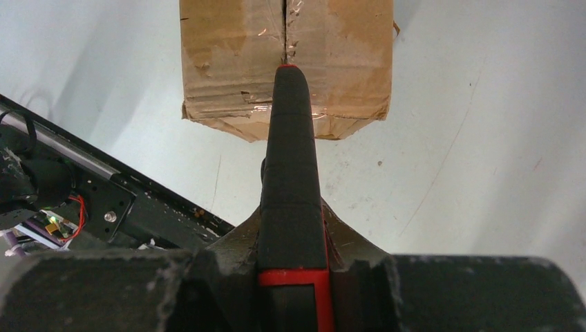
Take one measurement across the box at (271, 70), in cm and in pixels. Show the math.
Physical size: about 13.0 cm
Edges: (183, 70), (390, 70)
Apparent size = 390 - 183 = 207 px
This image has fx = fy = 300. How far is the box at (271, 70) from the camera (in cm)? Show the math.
Depth = focal length * physical size / apparent size = 300 * 13.0 / 207 = 18.8 cm
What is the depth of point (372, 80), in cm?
18.5
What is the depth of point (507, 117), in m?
0.39
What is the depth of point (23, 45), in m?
0.39
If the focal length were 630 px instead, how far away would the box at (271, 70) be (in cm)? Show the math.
Depth = focal length * physical size / apparent size = 630 * 13.0 / 207 = 39.6 cm
